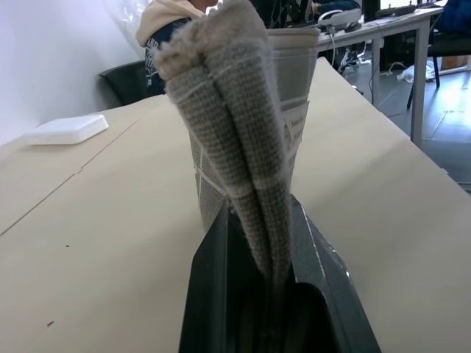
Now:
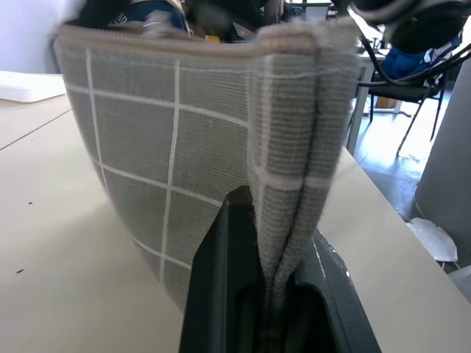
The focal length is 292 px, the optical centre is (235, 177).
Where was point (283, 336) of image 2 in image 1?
on the gripper
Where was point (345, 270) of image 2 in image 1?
on the gripper
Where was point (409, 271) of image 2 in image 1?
out of view
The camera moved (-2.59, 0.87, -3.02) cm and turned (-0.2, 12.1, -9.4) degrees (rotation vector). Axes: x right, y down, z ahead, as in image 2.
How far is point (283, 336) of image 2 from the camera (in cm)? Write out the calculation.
In image 1: it moves with the camera, so can't triangulate
Estimated depth ≈ 6.3 cm
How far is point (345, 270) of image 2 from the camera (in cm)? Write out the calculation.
In image 1: it moves with the camera, so can't triangulate
Estimated depth ≈ 6.2 cm
